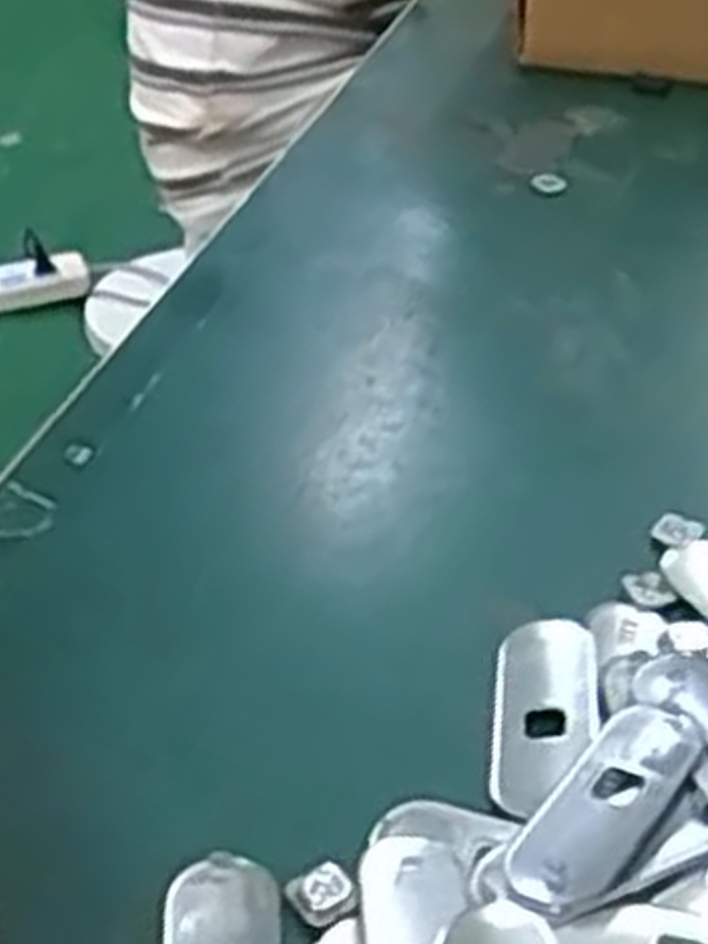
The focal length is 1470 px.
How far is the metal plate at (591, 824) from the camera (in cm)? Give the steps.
Edges: (687, 717), (531, 910)
Physical size ≈ 4.3 cm
Size in pixels = √((687 - 531)² + (910 - 717)²) = 248 px
Depth = focal length · physical size / size in pixels = 1470 · 4.3 / 248 = 25.5 cm
